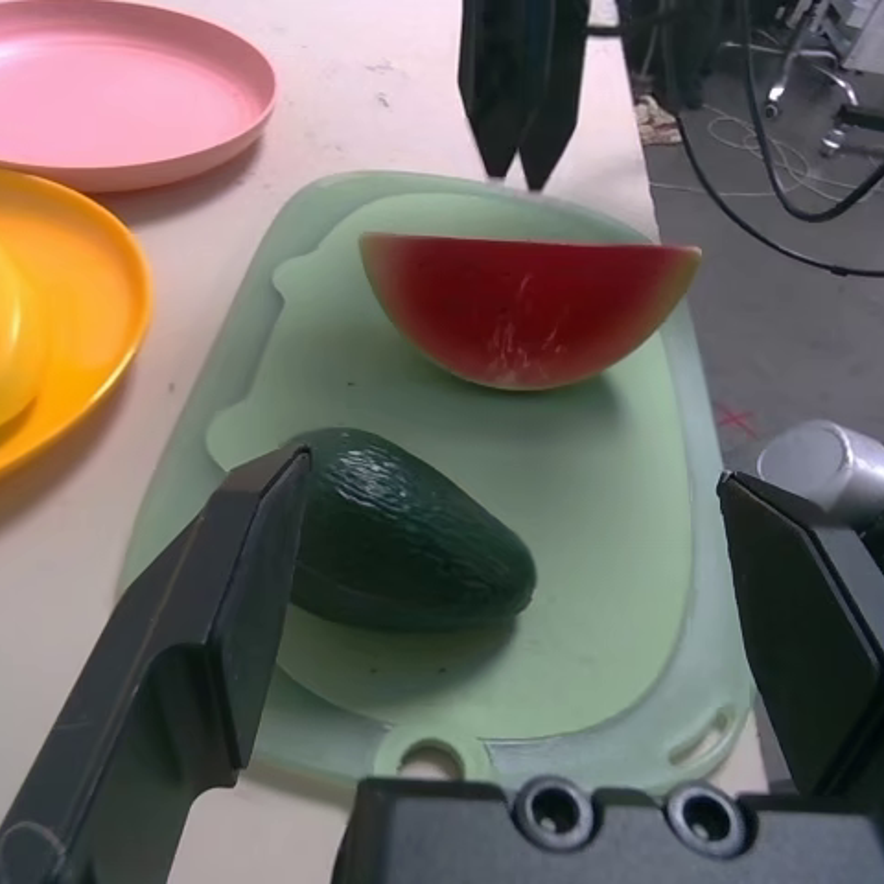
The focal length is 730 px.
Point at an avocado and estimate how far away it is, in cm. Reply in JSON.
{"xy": [404, 553], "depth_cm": 19.4}
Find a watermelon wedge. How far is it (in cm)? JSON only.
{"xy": [511, 314], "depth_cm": 27.6}
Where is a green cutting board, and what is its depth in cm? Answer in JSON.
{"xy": [592, 691], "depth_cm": 22.6}
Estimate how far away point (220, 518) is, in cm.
9.6
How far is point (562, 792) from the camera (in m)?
0.060
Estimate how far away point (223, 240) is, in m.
0.354
